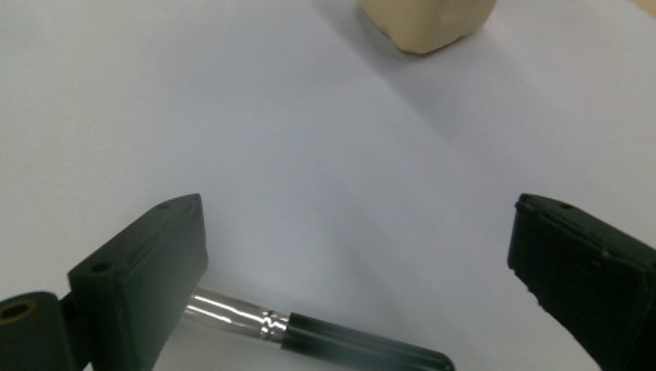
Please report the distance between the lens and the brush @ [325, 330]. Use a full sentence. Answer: The estimated depth of the brush @ [325, 330] from the camera is 154 mm.
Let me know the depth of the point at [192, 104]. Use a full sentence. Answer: The point at [192, 104] lies at roughly 220 mm from the camera.
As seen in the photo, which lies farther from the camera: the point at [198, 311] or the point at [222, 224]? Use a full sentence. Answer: Checking the point at [198, 311] against the point at [222, 224], the farther from the camera turns out to be the point at [222, 224].
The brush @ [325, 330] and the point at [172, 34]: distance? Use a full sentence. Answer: In the real scene, the brush @ [325, 330] and the point at [172, 34] are separated by 229 mm, point to point.
